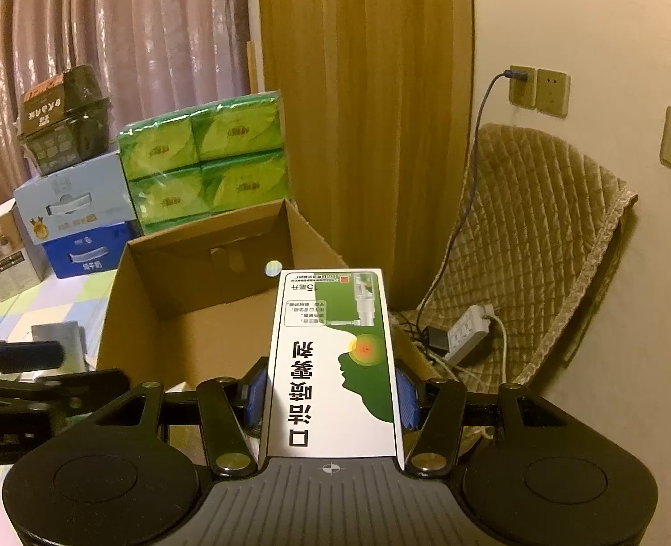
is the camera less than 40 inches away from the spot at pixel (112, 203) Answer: yep
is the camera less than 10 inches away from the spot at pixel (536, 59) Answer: nope
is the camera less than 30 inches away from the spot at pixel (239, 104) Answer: yep
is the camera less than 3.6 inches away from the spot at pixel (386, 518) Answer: yep
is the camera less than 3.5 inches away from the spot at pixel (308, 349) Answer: nope
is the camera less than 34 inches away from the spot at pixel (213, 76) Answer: nope
